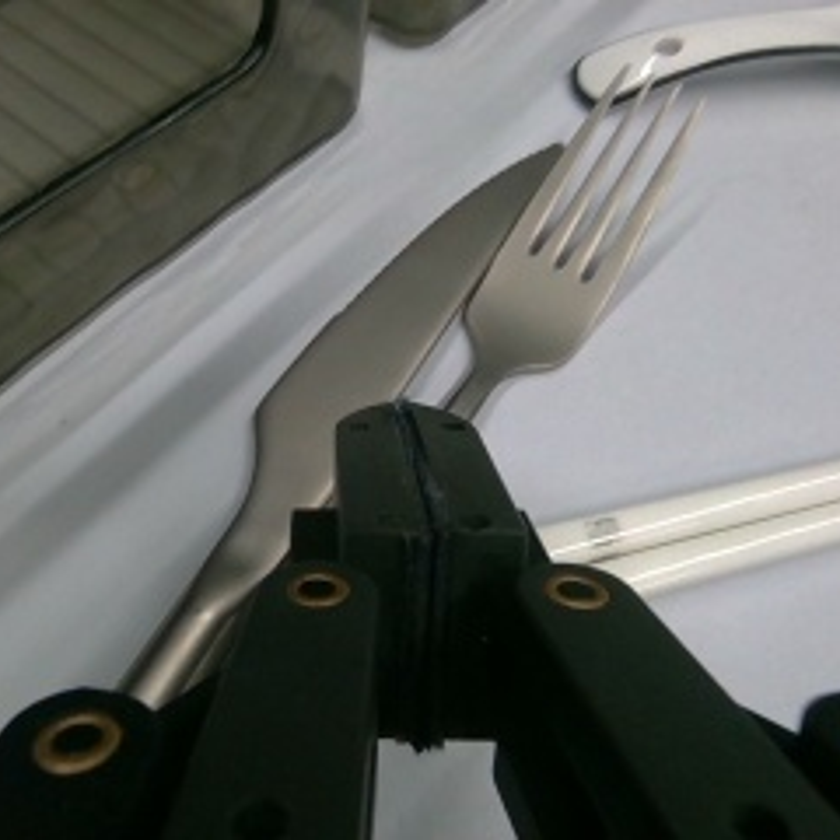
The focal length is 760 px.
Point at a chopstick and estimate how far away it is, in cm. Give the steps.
Pixel: (691, 537)
Edges: (805, 470), (822, 542)
Apparent size = sqrt((822 - 805)**2 + (542 - 470)**2) = 74 px
True size ~ 1.3 cm
Depth = focal length * true size / apparent size = 760 * 1.3 / 74 = 13.4 cm
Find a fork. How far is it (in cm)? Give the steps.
Pixel: (537, 309)
Edges: (518, 224), (618, 281)
Apparent size = sqrt((618 - 518)**2 + (281 - 224)**2) = 115 px
True size ~ 2.4 cm
Depth = focal length * true size / apparent size = 760 * 2.4 / 115 = 15.9 cm
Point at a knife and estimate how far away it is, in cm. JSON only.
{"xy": [355, 369], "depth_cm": 14.2}
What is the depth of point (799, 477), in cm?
13.7
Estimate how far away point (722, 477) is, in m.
0.14
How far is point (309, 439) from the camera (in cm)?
13.4
